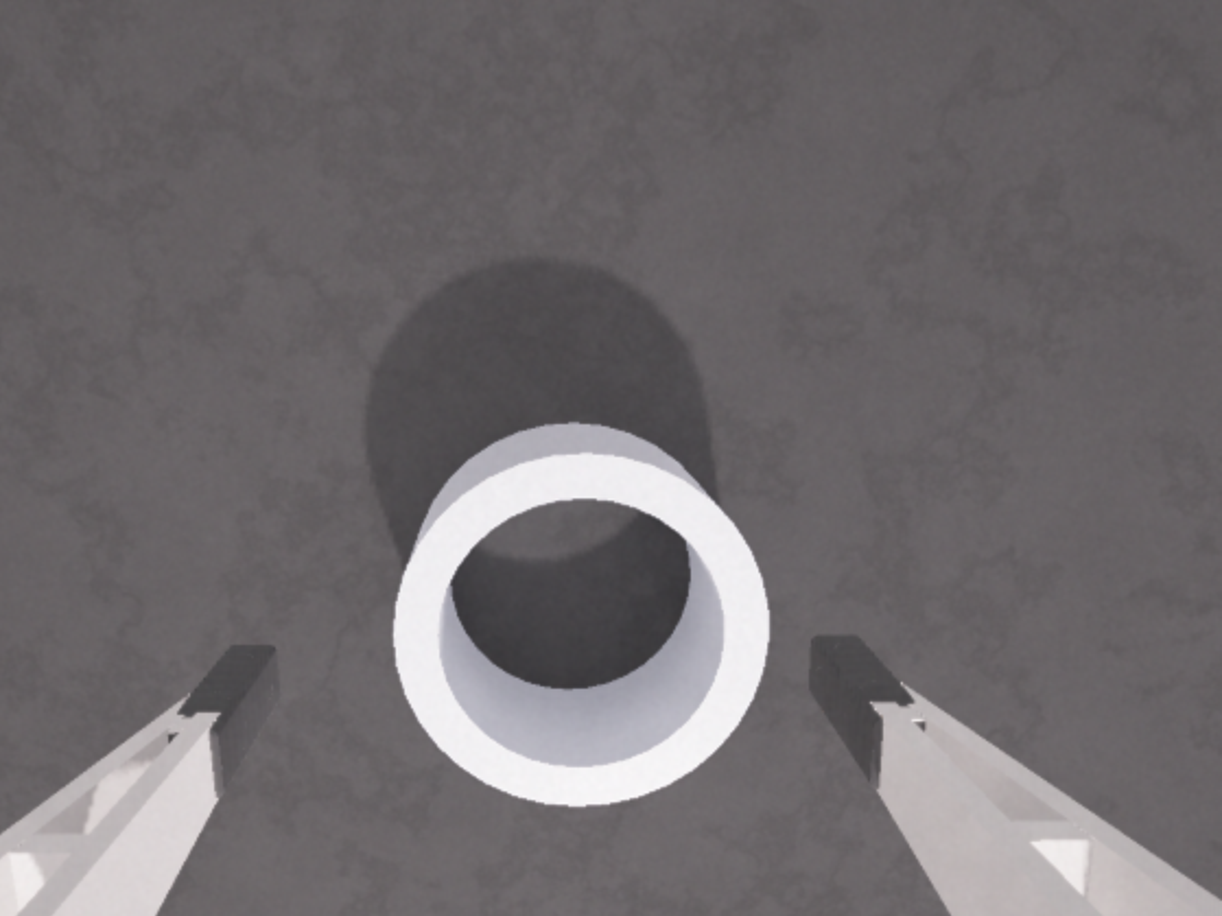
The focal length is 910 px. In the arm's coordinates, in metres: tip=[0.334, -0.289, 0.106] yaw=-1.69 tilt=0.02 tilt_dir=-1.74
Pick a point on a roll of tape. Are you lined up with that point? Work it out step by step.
Roll of tape: pixel (602, 720)
Where the gripper would land: (528, 479)
Error right in the image ≈ 0.020 m
Error up in the image ≈ -0.070 m
Image right, in the arm's axes = (cos(yaw), sin(yaw)) = (cos(-1.69), sin(-1.69)) = (-0.119, -0.993)
Image up, in the arm's axes = (-sin(yaw), cos(yaw)) = (0.993, -0.119)
Move = error right * image right + error up * image up = 0.020 * (-0.119, -0.993) + (-0.070) * (0.993, -0.119) = (-0.072, -0.012) m
Target = tip + move = (0.334, -0.289) + (-0.072, -0.012) = (0.262, -0.301) m
Distance to move = sqrt((-0.072)^2 + (-0.012)^2) = 0.073 m
Lined up (within 0.02 m)? 0.073 >= 0.02, so no
